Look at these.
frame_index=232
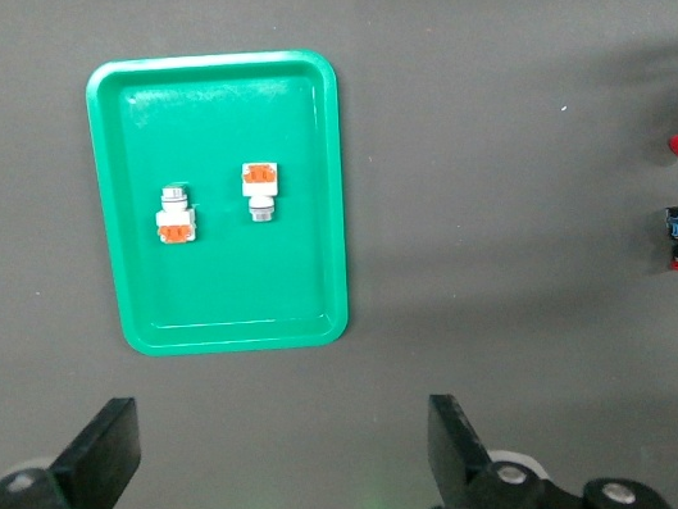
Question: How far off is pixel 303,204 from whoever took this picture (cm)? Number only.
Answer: 57.4

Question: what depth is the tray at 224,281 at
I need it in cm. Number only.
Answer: 59.1

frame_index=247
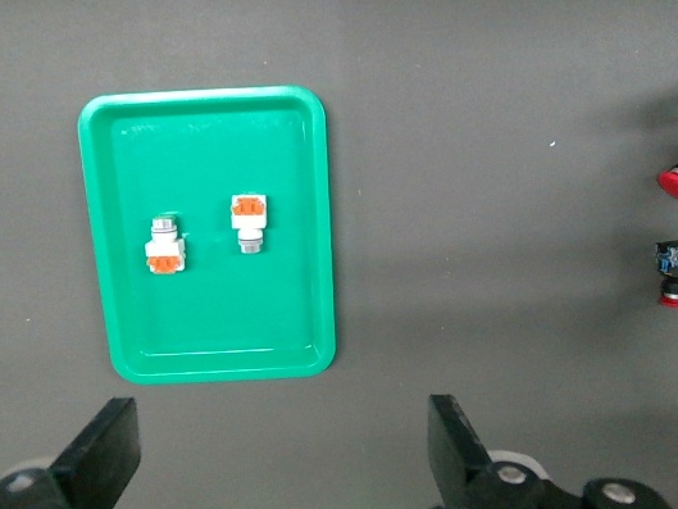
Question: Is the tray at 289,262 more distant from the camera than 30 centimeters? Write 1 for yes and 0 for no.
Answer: 1

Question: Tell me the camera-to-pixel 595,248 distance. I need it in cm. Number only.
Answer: 60.6

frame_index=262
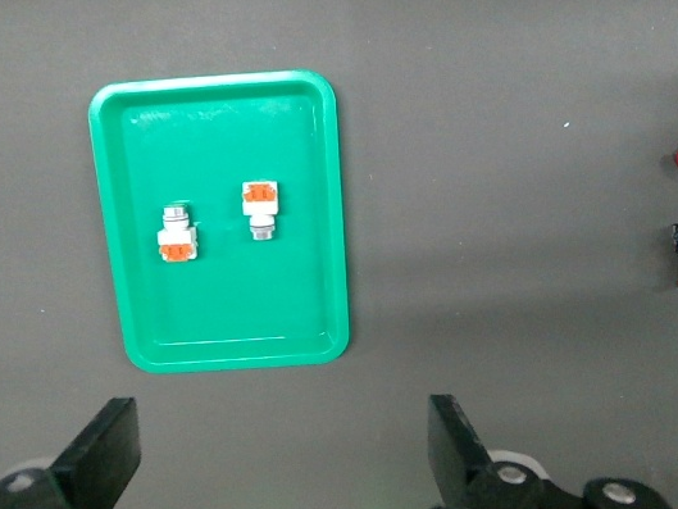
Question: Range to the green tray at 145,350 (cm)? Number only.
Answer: 58.1

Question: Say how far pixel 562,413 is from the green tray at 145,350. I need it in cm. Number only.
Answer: 52.8

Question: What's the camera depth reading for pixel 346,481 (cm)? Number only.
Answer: 66.3

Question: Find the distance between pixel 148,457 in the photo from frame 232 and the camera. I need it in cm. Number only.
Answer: 64.6

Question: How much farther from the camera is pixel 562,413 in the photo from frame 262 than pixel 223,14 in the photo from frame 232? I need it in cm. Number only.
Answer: 13.4

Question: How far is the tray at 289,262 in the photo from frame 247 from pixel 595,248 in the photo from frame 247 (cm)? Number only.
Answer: 36.7

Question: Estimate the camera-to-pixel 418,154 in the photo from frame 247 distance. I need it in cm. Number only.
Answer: 56.7

